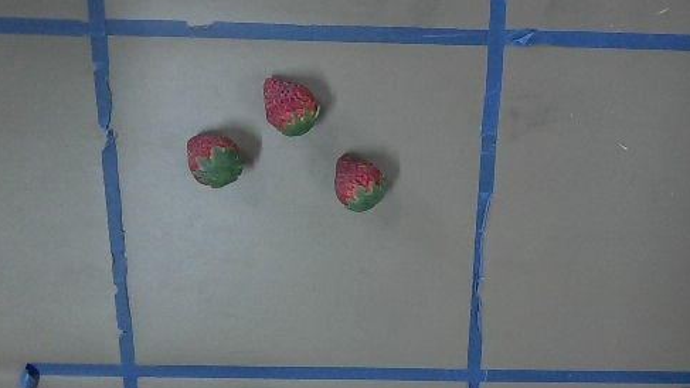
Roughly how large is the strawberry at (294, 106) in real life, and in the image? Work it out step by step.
Physical size ≈ 3.2 cm
Opposite edges: (265, 106), (319, 106)
Size in the image = 319 - 265 = 54 px
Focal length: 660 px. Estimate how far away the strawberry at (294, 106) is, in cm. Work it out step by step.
Depth = focal length × physical size / size in the image = 660 × 3.2 / 54 = 39.1 cm
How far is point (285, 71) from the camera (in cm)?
40.9
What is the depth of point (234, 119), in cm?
41.6
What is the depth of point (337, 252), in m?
0.442
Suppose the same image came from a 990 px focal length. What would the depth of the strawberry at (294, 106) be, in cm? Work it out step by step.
Depth = focal length × physical size / size in the image = 990 × 3.2 / 54 = 58.7 cm
